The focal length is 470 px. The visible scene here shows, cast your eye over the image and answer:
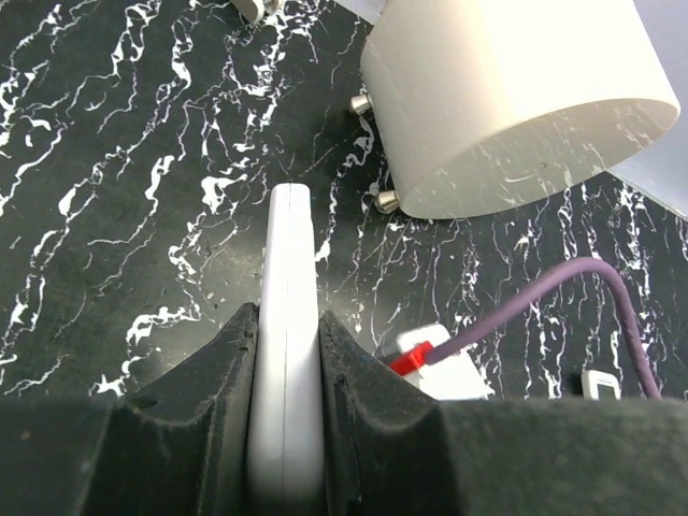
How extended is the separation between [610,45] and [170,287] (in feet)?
1.287

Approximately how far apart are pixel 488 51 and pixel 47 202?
0.374 m

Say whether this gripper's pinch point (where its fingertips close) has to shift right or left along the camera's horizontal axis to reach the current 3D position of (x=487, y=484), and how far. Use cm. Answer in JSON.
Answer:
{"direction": "right", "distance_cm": 2.8}

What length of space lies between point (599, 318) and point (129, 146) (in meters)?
0.615

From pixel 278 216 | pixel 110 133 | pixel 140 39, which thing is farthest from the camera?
pixel 140 39

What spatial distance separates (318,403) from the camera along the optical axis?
0.105 m

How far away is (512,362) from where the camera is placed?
549 millimetres

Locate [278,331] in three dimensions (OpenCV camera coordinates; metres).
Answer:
(-0.017, 0.019, 0.118)

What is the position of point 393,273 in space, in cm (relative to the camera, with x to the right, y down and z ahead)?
(5.3, 1.7, 51.3)

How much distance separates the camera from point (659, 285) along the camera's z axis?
744mm

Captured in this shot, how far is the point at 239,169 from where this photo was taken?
464 mm

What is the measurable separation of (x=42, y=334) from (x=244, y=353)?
30.9 cm

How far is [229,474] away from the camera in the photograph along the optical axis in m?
0.085

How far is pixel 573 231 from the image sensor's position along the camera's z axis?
0.689 m

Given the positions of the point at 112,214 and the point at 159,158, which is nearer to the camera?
the point at 112,214

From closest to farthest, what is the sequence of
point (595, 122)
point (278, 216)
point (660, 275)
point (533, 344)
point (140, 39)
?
1. point (278, 216)
2. point (595, 122)
3. point (140, 39)
4. point (533, 344)
5. point (660, 275)

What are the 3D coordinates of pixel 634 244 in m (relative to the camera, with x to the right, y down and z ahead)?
(0.440, -0.020, 0.750)

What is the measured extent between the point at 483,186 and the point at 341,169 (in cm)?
15.3

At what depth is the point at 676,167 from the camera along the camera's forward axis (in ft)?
2.579

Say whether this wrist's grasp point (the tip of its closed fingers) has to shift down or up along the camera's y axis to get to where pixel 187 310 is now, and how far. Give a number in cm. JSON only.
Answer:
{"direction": "down", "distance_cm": 2.6}

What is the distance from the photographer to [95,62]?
0.426m

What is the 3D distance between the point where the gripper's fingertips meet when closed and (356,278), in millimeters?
340

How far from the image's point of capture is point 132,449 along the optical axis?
0.043m

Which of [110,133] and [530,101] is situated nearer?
[530,101]

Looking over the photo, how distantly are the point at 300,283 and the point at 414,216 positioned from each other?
0.397 m

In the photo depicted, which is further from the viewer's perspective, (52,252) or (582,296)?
(582,296)

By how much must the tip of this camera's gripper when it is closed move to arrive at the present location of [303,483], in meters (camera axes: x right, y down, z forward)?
(0.010, 0.026, -0.056)
